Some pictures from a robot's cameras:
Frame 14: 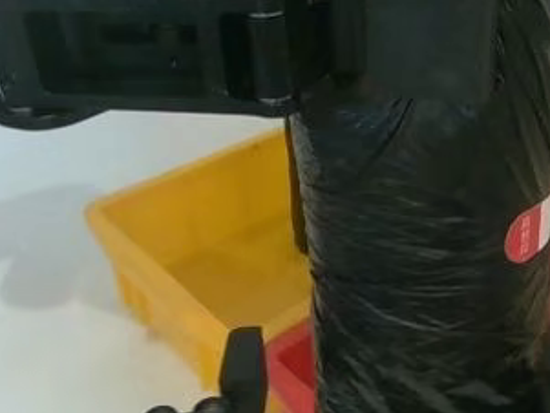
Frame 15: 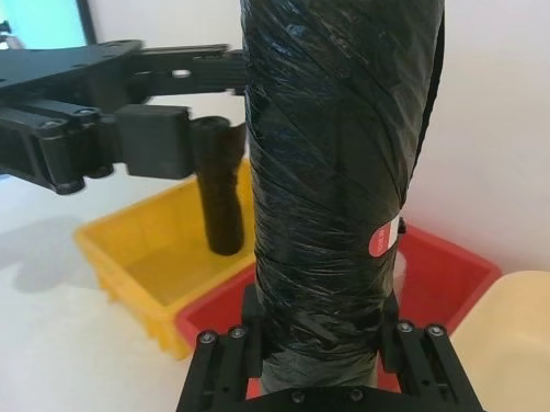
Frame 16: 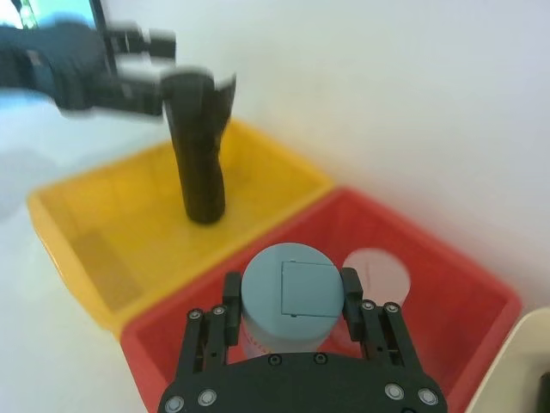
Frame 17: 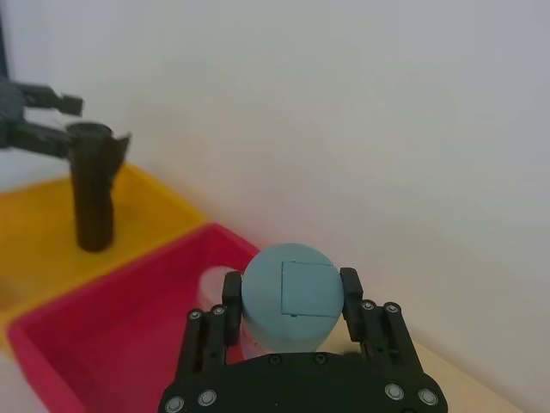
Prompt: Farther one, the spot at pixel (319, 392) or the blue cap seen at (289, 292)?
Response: The blue cap seen at (289, 292), I'd say.

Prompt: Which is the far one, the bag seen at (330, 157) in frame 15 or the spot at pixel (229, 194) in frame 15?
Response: The spot at pixel (229, 194) in frame 15 is more distant.

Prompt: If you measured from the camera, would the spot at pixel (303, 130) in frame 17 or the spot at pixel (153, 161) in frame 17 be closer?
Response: It's the spot at pixel (303, 130) in frame 17.

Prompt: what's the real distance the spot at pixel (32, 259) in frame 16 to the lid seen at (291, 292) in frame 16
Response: Somewhere around 0.305m.

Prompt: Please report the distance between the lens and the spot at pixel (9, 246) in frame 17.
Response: 0.408m or so.

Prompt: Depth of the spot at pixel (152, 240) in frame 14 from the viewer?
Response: The spot at pixel (152, 240) in frame 14 sits about 0.513m away.

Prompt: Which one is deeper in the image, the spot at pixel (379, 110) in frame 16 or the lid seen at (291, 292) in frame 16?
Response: The spot at pixel (379, 110) in frame 16 is farther.

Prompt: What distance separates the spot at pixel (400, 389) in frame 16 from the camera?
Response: The camera is 0.100m from the spot at pixel (400, 389) in frame 16.

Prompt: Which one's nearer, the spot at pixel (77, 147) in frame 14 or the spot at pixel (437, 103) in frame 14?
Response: The closer one is the spot at pixel (437, 103) in frame 14.

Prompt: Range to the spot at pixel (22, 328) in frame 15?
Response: 0.442m from the camera.

